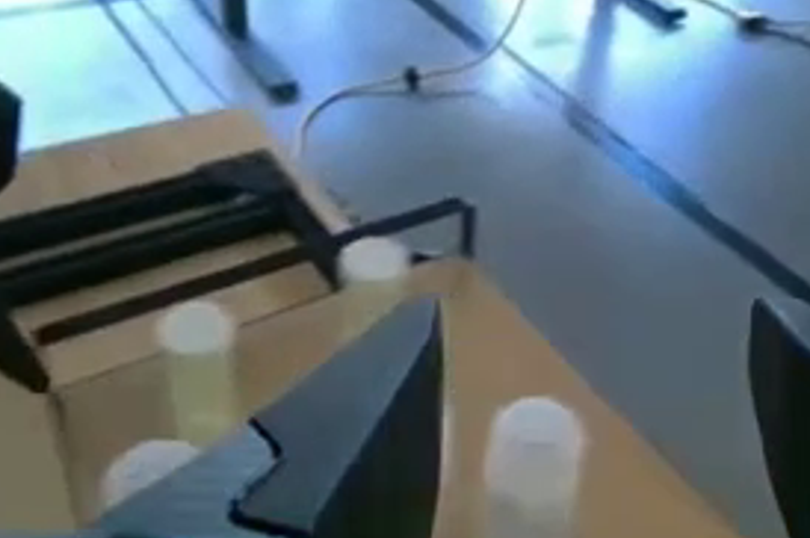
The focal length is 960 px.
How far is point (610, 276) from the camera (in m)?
2.117
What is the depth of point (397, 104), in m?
2.623
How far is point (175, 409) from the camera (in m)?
0.362
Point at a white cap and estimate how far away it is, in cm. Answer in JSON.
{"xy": [196, 332], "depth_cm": 34.7}
